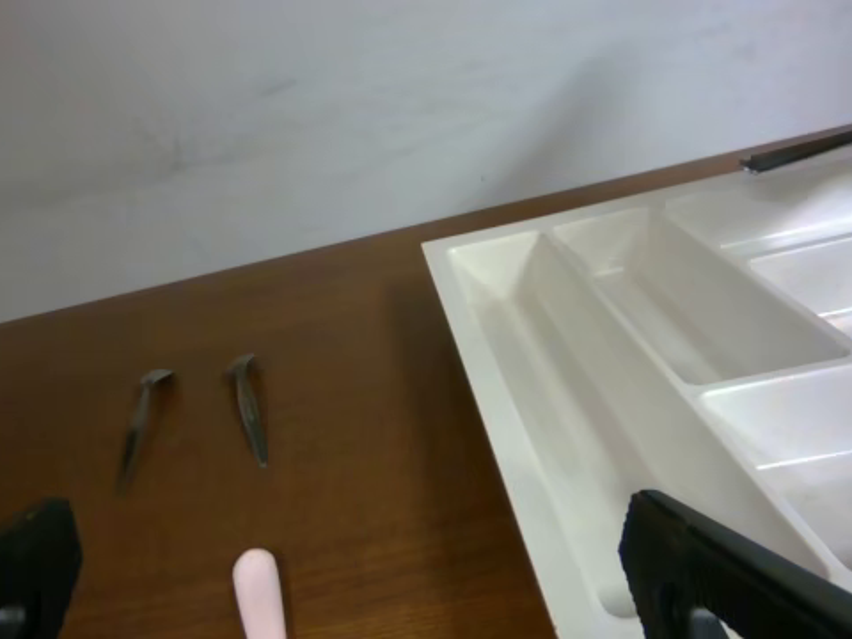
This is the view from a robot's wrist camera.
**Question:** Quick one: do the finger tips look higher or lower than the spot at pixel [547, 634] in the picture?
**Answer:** Higher.

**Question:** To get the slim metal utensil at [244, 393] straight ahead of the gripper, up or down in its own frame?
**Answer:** Down.

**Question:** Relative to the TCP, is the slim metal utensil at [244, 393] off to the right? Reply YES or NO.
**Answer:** NO.

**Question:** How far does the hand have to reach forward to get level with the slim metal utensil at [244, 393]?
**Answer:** 0.289 m.

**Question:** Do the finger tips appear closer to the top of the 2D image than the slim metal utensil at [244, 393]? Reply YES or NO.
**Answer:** NO.

